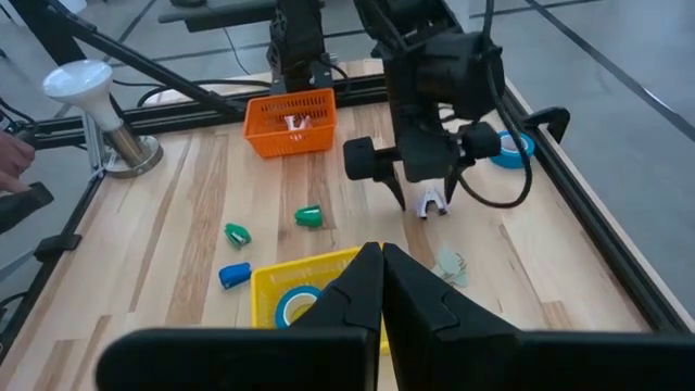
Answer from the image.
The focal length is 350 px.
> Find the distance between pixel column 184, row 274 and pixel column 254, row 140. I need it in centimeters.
Roughly 22.7 centimetres.
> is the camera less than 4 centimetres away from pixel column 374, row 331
no
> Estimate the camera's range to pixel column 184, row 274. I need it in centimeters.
Roughly 46.7 centimetres from the viewpoint.
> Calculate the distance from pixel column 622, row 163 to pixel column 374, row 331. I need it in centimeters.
My estimate is 204.4 centimetres.
